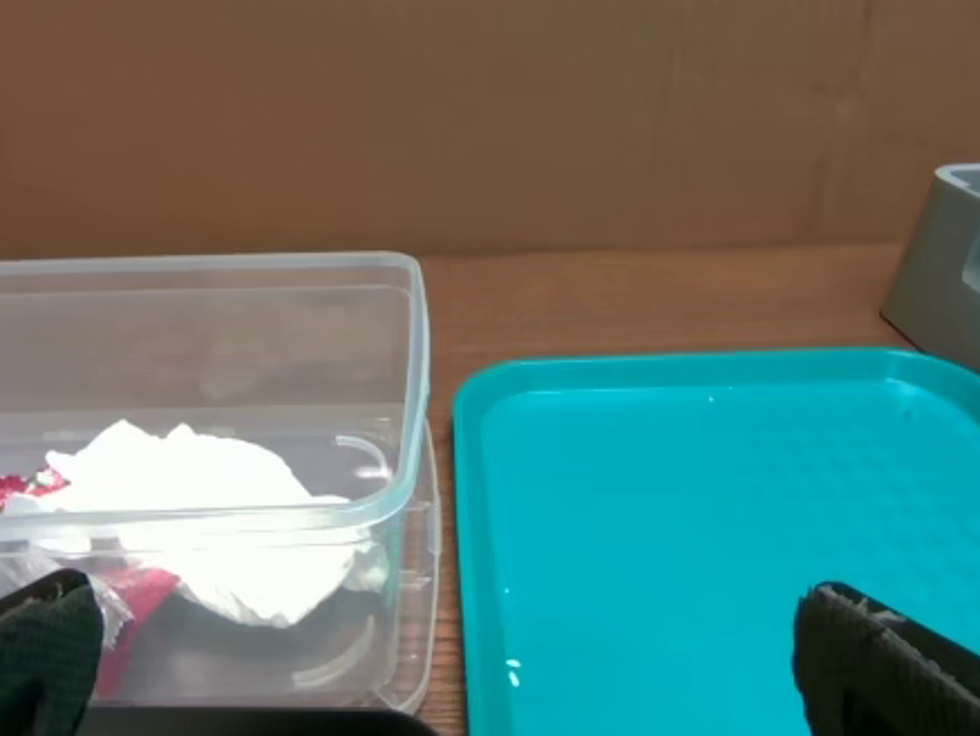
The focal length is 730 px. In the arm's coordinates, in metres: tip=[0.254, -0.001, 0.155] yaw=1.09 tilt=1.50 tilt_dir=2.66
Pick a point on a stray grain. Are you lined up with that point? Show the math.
Stray grain: pixel (511, 670)
Spot straight below the gripper: below the picture
Error right in the picture ≈ 0.021 m
Error up in the picture ≈ 0.110 m
Picture right, in the arm's axes = (cos(yaw), sin(yaw)) = (cos(1.09), sin(1.09)) = (0.462, 0.887)
Picture up, in the arm's axes = (-sin(yaw), cos(yaw)) = (-0.887, 0.462)
Move = error right · picture right + error up · picture up = 0.021 · (0.462, 0.887) + 0.110 · (-0.887, 0.462) = (-0.088, 0.069) m
Target = tip + move = (0.254, -0.001) + (-0.088, 0.069) = (0.166, 0.068) m
Distance to move = √((-0.088)² + 0.069²) = 0.112 m
Lined up (within 0.02 m)? 0.112 ≥ 0.02, so no
